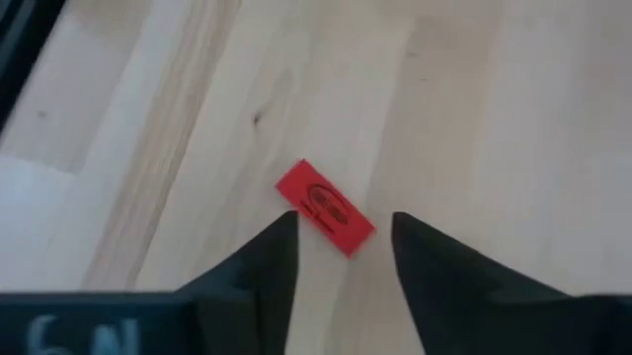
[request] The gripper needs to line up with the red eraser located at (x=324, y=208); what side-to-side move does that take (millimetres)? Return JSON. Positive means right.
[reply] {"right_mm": -7}
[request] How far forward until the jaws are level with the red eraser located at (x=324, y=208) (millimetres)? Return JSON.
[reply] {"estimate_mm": 42}
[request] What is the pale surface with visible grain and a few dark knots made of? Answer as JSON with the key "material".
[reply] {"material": "wood"}
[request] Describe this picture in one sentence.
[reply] A small red rectangular block with a dark oval marking lies on a pale wooden surface, near the two dark fingers of a gripper.
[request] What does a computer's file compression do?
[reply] It makes files take up less storage space by encoding their data more efficiently.
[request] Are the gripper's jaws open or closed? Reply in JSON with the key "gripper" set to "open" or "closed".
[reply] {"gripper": "open"}
